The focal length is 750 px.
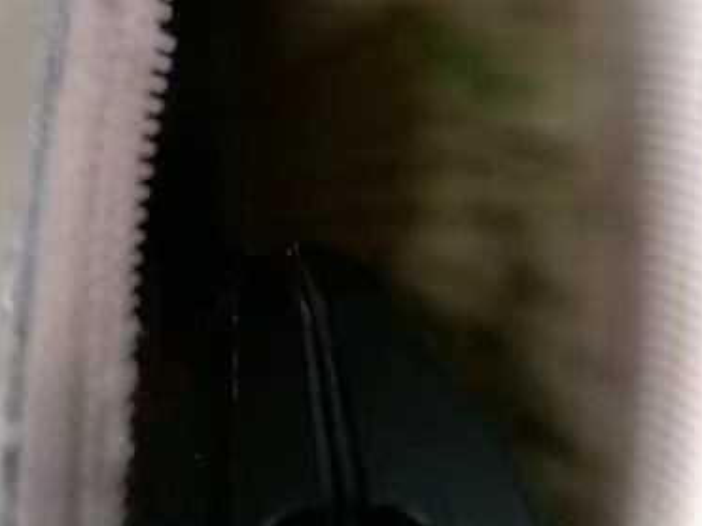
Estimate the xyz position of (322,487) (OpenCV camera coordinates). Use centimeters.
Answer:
(-0.2, 1.8, 6.1)

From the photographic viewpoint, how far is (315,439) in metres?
0.063

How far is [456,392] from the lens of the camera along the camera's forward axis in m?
0.068

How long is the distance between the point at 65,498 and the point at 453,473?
31 mm

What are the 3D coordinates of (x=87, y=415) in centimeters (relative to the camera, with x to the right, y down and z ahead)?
(-2.1, 1.2, 6.0)

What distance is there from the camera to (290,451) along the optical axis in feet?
0.204

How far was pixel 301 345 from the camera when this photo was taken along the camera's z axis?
70 mm

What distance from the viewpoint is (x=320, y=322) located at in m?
0.073

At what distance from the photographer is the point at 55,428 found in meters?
0.057

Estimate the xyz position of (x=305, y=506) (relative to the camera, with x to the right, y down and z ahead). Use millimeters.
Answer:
(-4, 19, 59)

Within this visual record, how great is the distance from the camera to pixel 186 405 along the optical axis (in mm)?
64

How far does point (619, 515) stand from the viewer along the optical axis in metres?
0.075

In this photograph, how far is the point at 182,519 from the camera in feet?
0.191
